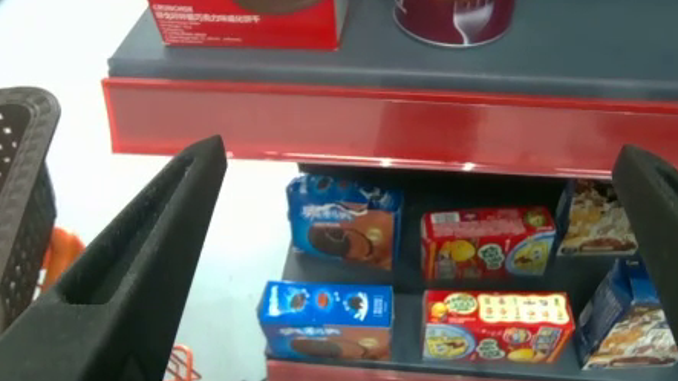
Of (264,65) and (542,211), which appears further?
(542,211)

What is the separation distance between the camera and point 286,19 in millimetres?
246

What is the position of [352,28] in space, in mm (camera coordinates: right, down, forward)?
(8, -86, 267)

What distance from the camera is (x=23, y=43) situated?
1.867 metres

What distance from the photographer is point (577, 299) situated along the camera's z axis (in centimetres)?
56.5

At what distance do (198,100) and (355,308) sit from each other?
0.987 ft

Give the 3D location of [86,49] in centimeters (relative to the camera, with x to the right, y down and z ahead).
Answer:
(-88.0, -49.4, 182.2)

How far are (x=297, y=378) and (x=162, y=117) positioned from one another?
1.287 ft

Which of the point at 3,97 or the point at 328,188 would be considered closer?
the point at 3,97

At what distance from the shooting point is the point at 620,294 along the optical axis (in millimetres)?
427

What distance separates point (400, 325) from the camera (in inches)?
22.40

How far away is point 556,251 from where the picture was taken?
598 millimetres

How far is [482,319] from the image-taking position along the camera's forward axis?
47.8 centimetres

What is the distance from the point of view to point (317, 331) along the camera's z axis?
502 mm

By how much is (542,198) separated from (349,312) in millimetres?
293

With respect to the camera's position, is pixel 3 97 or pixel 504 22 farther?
pixel 3 97

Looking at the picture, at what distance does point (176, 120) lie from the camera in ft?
0.853

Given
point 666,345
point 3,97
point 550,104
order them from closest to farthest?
1. point 550,104
2. point 3,97
3. point 666,345

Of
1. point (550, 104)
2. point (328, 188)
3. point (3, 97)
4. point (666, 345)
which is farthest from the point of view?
point (328, 188)

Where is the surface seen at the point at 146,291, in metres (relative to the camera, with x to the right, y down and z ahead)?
(-0.033, 0.017, 0.089)

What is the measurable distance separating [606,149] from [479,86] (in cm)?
6.8

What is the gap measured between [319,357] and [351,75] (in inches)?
14.97

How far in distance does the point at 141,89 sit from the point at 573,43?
0.219 meters
